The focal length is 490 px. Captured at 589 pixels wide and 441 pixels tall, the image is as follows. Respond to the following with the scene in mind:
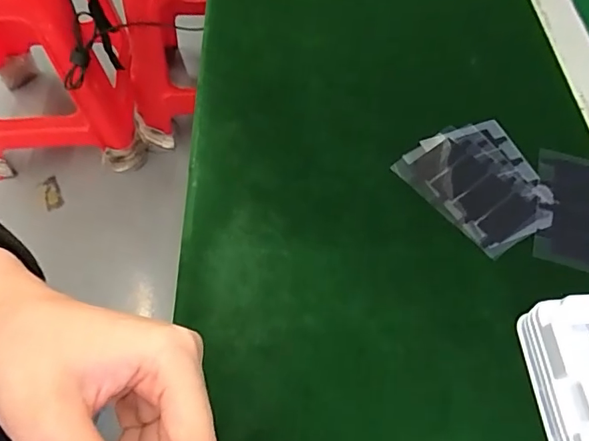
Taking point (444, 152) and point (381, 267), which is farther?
point (444, 152)

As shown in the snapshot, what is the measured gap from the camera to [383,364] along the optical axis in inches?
10.40

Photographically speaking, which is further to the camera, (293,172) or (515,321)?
(293,172)

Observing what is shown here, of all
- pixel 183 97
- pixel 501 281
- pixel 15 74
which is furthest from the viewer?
pixel 15 74

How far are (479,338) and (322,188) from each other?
13.7 centimetres

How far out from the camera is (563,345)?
23.8 cm

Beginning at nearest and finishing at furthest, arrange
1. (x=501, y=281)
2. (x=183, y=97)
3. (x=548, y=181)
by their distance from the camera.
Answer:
(x=501, y=281) → (x=548, y=181) → (x=183, y=97)

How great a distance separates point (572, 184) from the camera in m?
0.33

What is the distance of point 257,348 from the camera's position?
267 millimetres

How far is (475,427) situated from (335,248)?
12.7 cm

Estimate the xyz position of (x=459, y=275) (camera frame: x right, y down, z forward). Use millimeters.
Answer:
(102, 34, 296)

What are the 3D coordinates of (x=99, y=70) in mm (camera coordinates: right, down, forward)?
(-447, -346, 1147)

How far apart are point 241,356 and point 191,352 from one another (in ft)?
0.28

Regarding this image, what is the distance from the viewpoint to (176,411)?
17.3 centimetres

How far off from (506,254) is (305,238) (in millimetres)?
128

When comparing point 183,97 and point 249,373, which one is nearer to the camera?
point 249,373

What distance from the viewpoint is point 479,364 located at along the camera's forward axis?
267 millimetres

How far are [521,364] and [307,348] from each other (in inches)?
4.72

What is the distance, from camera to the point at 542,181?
1.085ft

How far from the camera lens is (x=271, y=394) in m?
0.25

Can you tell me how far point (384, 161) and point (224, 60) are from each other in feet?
0.50

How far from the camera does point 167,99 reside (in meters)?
1.18

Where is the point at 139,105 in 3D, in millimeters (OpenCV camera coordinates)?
(-385, -286, 1236)
